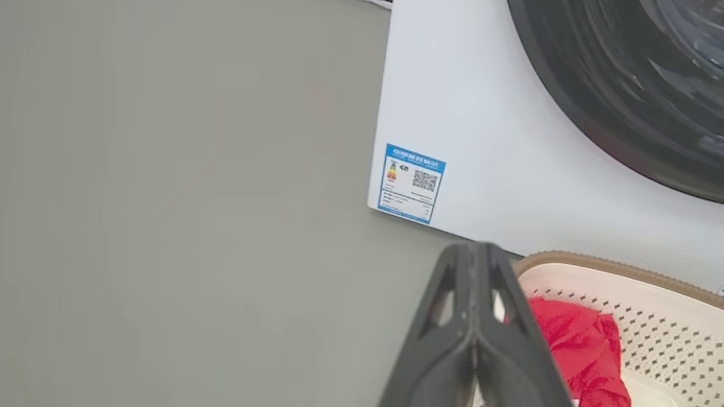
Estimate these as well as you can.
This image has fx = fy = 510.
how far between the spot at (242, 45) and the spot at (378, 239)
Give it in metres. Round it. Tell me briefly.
From the spot at (242, 45) to the spot at (378, 239) it is 0.41 m.

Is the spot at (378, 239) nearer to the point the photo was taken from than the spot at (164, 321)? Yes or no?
No

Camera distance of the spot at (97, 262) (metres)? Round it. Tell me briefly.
Seen from the camera, the spot at (97, 262) lies at a depth of 0.59 m.

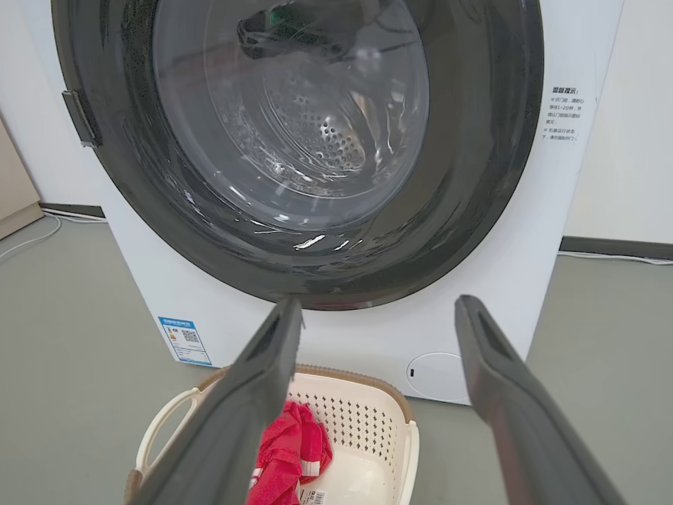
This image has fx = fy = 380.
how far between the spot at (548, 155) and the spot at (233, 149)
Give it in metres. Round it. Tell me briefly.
From the spot at (548, 155) to the spot at (233, 149) it is 0.38 m.

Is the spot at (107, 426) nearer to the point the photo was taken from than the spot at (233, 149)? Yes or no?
No

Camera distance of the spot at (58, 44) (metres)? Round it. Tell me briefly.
Seen from the camera, the spot at (58, 44) lies at a depth of 0.45 m.

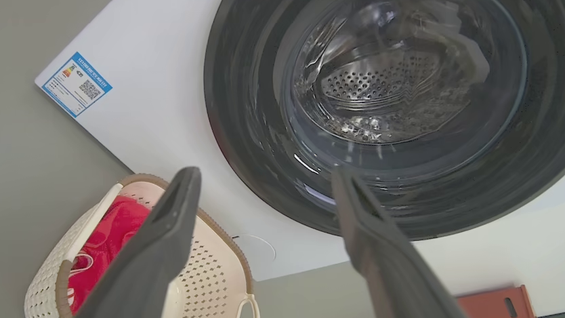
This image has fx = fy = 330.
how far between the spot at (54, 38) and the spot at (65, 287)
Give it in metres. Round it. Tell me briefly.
From the spot at (54, 38) to the spot at (65, 287) it is 0.46 m.

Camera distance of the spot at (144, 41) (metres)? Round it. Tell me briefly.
Seen from the camera, the spot at (144, 41) lies at a depth of 0.44 m.

